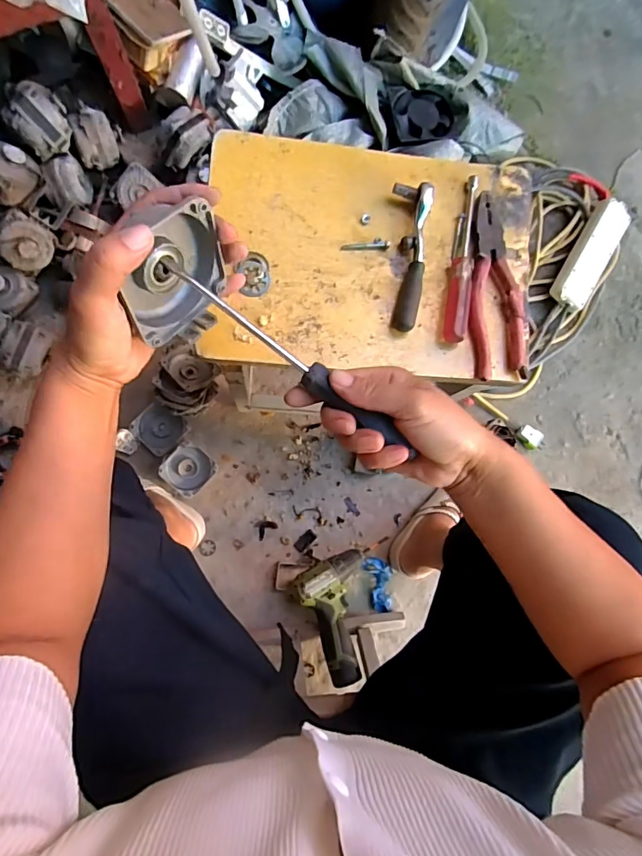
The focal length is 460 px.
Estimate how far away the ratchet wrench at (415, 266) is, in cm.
46.2
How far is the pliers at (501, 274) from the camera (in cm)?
46.5
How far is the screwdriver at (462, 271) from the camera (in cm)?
46.3
